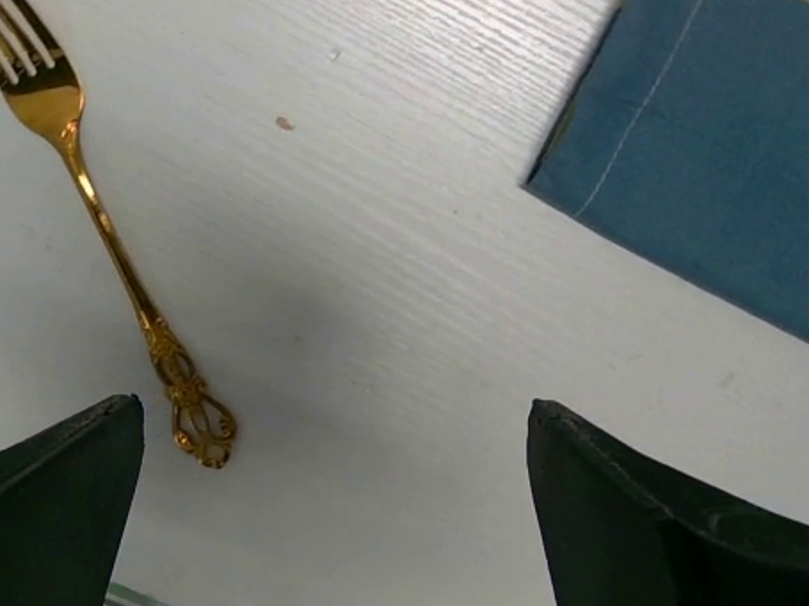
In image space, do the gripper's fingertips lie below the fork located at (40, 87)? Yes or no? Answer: Yes.
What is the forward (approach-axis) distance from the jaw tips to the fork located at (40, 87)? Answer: The fork located at (40, 87): 13.6 centimeters.
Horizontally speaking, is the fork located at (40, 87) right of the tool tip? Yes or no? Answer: No
